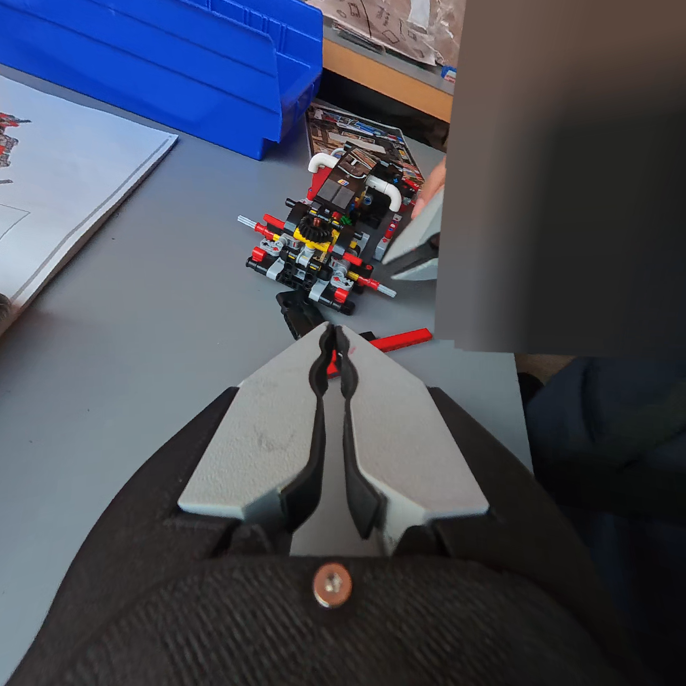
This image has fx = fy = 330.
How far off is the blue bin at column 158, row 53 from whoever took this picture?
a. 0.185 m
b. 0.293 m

b.

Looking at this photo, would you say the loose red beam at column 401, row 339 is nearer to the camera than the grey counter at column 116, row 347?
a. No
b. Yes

a.

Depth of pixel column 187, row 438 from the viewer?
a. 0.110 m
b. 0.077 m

b.

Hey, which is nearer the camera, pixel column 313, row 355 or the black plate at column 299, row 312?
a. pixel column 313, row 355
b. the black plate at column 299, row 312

a.

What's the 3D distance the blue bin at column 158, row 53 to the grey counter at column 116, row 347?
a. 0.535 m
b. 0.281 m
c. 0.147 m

b.

